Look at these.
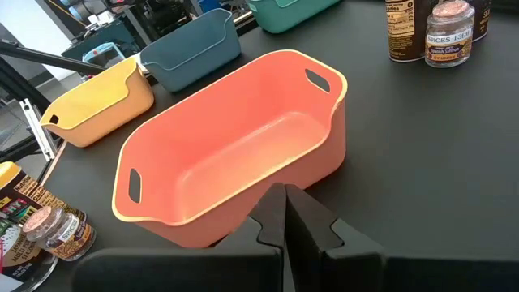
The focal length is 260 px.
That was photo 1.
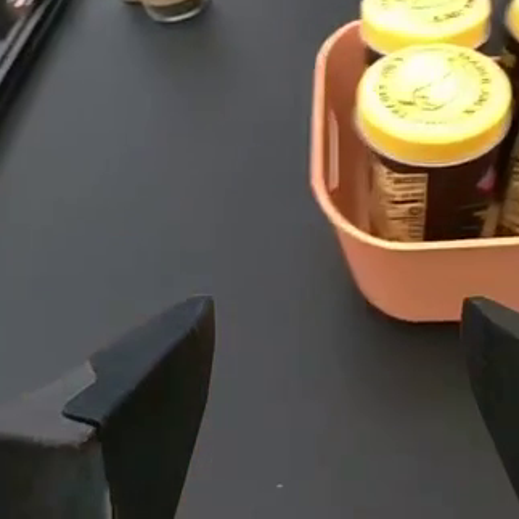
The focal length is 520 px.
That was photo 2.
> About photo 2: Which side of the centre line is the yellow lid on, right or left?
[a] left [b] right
[b] right
